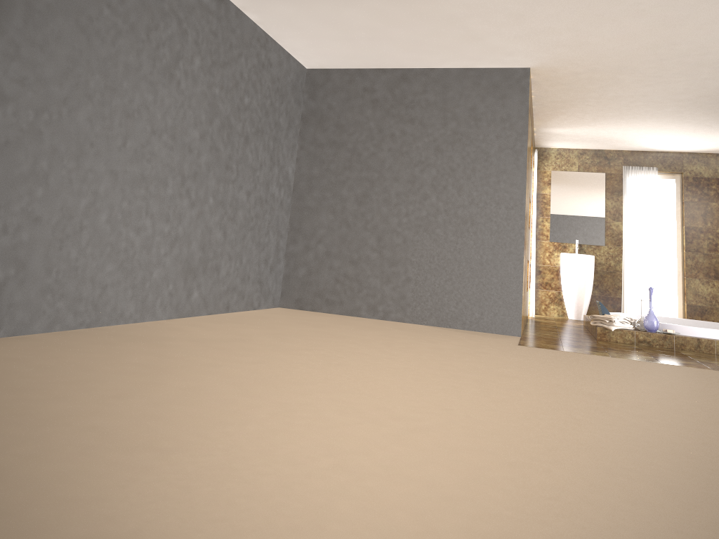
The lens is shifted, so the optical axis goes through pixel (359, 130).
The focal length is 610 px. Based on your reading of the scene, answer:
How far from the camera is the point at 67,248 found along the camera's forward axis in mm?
3339

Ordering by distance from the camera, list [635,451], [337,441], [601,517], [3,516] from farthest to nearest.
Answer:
[635,451], [337,441], [601,517], [3,516]

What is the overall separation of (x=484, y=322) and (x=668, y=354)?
1.52 meters

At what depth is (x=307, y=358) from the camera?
10.4 ft

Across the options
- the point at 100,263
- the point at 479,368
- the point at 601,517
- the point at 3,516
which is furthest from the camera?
the point at 100,263

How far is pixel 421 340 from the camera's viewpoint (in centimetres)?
441

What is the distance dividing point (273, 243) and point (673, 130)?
5268 millimetres

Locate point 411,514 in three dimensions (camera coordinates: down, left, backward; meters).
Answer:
(0.83, -0.11, -1.31)

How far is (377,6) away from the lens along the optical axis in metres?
4.81

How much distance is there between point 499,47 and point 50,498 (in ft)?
15.9

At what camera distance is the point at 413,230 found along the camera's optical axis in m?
5.84

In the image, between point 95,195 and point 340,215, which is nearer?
point 95,195

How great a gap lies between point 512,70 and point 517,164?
3.06 feet

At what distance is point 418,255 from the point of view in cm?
577

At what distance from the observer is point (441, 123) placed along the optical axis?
6.00 meters

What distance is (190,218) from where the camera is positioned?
4490mm

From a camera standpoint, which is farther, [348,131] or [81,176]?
[348,131]

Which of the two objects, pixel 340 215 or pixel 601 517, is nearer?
pixel 601 517

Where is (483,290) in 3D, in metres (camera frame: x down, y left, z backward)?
(1.47, -1.13, -5.53)

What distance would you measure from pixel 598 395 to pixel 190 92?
10.6ft

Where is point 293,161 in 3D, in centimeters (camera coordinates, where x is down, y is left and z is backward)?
(33, 68, -630)

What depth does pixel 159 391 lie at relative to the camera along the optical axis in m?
2.18

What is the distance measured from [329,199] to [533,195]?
3419 mm
